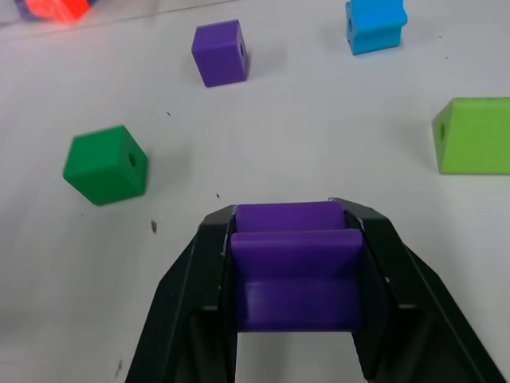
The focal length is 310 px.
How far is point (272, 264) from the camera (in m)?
0.070
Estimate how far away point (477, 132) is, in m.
0.126
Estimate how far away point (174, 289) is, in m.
0.061
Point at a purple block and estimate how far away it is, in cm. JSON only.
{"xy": [218, 49], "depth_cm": 19.1}
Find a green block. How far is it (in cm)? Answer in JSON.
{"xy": [105, 167], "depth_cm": 15.1}
